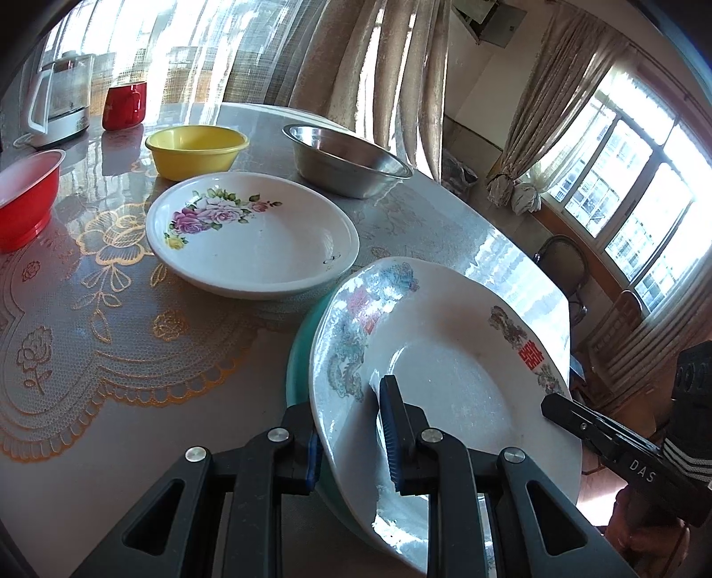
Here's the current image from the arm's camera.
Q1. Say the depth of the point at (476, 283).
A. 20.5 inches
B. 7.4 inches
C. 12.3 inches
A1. B.

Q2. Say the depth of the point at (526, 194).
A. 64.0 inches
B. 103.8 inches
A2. A.

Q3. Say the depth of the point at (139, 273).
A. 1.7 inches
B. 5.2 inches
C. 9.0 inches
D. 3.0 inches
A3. B.

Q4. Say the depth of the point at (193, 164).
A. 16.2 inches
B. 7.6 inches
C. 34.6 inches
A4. B.

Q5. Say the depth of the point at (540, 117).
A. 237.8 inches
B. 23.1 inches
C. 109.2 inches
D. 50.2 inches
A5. D.

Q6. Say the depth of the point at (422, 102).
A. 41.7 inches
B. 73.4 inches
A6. A.

